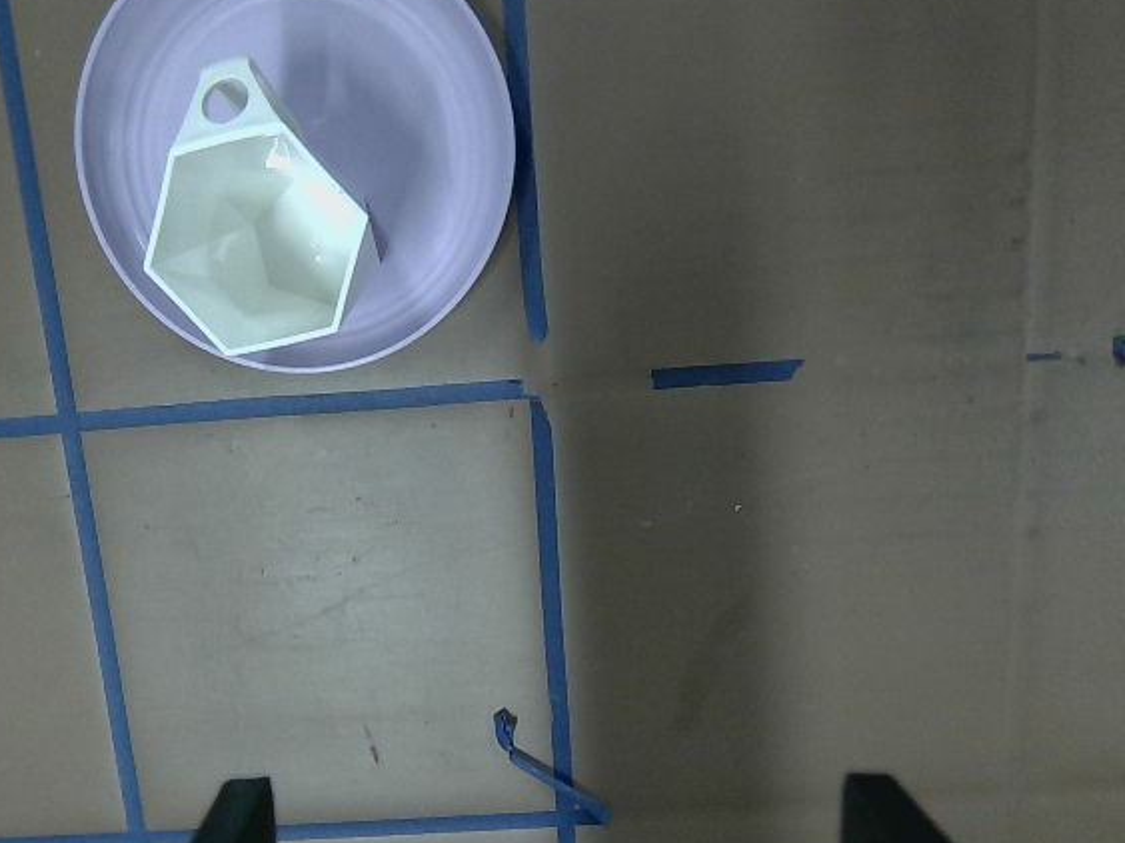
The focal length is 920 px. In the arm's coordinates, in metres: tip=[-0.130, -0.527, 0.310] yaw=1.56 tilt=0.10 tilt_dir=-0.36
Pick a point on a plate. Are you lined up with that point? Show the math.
Plate: at (428, 90)
Where the gripper would land: (536, 441)
Gap right in the image ≈ -0.051 m
Gap up in the image ≈ 0.168 m
Image right, in the arm's axes = (cos(yaw), sin(yaw)) = (cos(1.56), sin(1.56)) = (0.011, 1.000)
Image up, in the arm's axes = (-sin(yaw), cos(yaw)) = (-1.000, 0.011)
Move = gap right × image right + gap up × image up = -0.051 × (0.011, 1.000) + 0.168 × (-1.000, 0.011) = (-0.169, -0.049) m
New position = tip + move = (-0.130, -0.527) + (-0.169, -0.049) = (-0.299, -0.576) m
Length of the move = √((-0.169)² + (-0.049)²) = 0.176 m
Lined up (within 0.02 m)? 0.176 ≥ 0.02, so no
